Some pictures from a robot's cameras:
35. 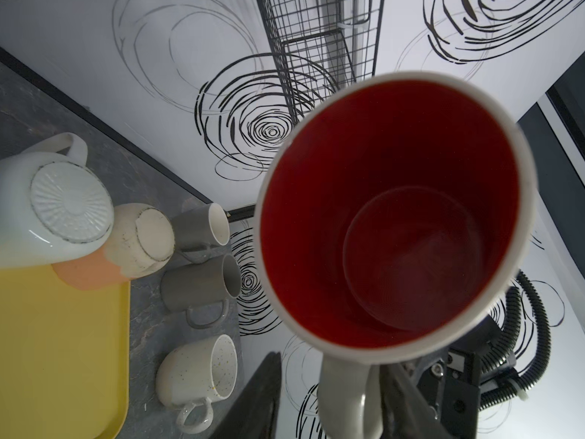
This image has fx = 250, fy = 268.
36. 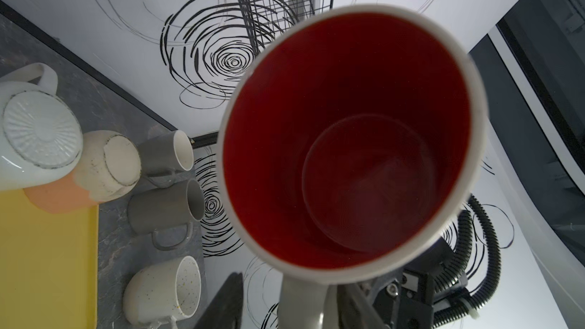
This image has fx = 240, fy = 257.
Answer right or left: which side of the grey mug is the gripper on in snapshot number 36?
right

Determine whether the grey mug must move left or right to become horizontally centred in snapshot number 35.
right

